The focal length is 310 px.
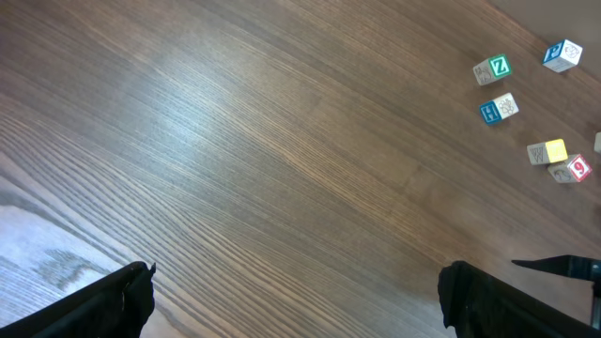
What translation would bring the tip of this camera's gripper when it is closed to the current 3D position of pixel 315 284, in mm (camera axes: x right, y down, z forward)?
(18, 113, 294)

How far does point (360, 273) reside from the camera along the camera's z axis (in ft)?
1.310

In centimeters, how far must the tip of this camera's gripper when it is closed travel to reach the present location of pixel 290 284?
31.1

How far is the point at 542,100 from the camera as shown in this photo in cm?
46.9

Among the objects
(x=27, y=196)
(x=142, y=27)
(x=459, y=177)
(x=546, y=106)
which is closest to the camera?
(x=27, y=196)

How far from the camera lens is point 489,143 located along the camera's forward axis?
0.447 meters

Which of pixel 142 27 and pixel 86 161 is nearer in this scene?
pixel 86 161

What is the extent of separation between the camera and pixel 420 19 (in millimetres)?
454

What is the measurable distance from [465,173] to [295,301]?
0.297 meters

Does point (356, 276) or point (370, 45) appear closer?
point (356, 276)

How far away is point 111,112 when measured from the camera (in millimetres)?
379

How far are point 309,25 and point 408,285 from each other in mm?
383

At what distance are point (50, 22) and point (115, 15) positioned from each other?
0.252 feet

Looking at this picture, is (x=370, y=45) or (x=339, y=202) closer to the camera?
(x=339, y=202)

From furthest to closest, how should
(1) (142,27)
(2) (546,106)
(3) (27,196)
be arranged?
(2) (546,106) → (1) (142,27) → (3) (27,196)

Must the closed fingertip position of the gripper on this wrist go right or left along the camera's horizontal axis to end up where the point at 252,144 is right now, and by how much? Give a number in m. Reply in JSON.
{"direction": "left", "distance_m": 0.063}

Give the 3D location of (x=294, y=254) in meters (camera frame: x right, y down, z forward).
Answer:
(-0.009, 0.108, 0.390)

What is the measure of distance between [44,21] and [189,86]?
195mm

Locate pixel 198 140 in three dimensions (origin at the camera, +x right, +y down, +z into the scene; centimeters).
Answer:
(-13.1, -3.8, 38.9)

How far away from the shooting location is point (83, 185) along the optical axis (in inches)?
14.41

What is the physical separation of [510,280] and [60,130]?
2.062ft

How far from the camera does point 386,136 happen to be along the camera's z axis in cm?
42.5

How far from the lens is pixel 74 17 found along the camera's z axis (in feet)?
1.264

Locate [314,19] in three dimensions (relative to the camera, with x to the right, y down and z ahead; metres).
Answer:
(0.018, -0.214, 0.430)

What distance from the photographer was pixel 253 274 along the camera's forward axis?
381mm

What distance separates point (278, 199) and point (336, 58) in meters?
0.213

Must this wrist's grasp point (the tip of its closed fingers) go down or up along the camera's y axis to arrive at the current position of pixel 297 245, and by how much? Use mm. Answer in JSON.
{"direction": "down", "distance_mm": 63}
